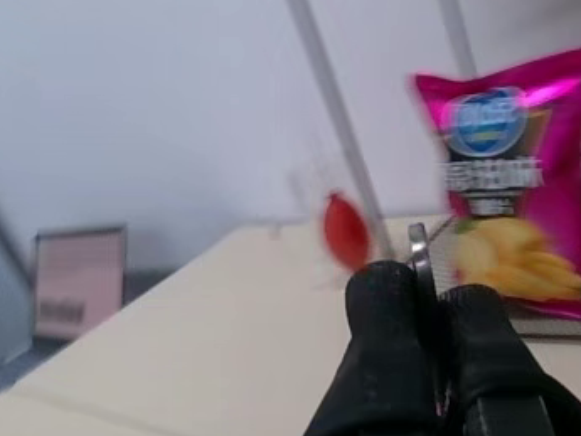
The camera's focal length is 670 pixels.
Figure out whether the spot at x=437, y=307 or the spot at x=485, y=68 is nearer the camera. The spot at x=437, y=307.
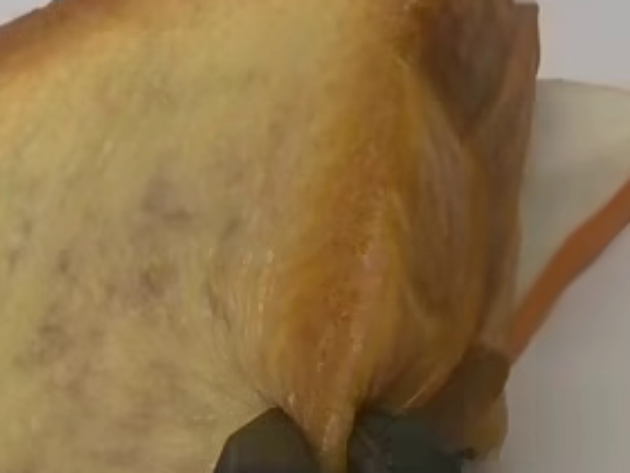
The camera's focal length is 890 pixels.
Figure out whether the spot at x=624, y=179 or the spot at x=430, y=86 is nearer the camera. The spot at x=430, y=86.
